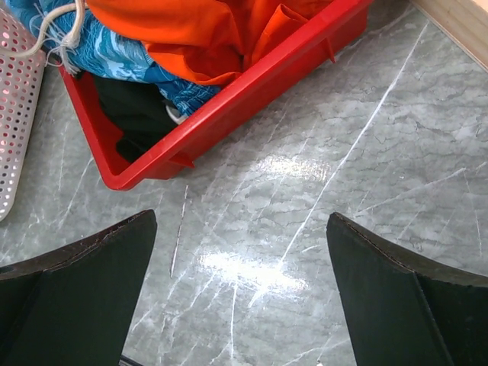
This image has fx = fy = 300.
### Is the strip of image to the left of the blue patterned garment at (105, 53) wider than the strip to its right?
No

### Cropping away the half of the image with the part of the red tray at (341, 22), which half would be kept, right or left?
Left

